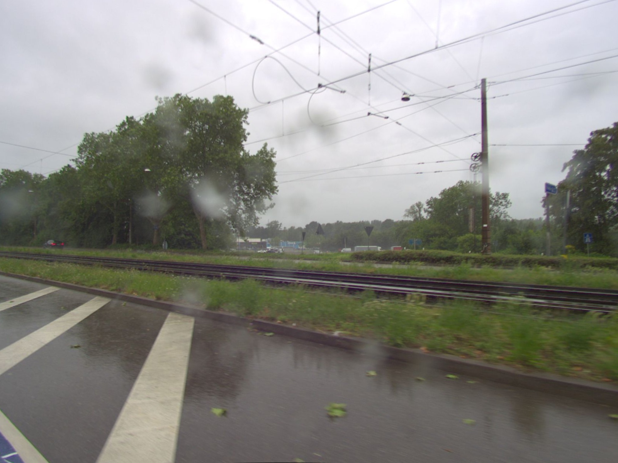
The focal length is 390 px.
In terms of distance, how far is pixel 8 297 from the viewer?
9341 millimetres

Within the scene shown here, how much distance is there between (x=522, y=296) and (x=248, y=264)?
12327mm

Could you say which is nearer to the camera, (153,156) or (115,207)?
(153,156)

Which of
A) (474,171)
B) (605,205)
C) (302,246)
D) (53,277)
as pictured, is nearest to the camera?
(53,277)

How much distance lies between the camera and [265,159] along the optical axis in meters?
44.8

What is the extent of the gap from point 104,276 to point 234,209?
1445 inches

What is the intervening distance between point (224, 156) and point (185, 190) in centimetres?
592

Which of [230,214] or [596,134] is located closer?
[596,134]

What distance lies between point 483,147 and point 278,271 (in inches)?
683

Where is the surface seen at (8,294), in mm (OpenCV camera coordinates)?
(-8281, 1674, 10075)

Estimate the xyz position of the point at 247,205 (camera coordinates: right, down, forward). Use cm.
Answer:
(-822, -339, 5026)

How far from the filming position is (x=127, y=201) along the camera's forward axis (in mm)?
54196

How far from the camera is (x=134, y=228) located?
65.9m

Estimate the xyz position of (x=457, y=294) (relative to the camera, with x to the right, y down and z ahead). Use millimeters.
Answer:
(3504, 1447, 9385)

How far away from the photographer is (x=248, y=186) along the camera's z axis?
151ft

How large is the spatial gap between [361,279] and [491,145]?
55.8 feet

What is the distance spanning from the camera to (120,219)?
58.1m

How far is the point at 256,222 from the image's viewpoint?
50347mm

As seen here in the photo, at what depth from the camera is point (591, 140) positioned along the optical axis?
121 ft

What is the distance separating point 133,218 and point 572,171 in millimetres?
55144

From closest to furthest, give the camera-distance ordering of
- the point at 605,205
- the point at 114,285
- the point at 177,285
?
1. the point at 177,285
2. the point at 114,285
3. the point at 605,205

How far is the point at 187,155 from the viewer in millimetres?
40741

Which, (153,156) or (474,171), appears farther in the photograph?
(153,156)
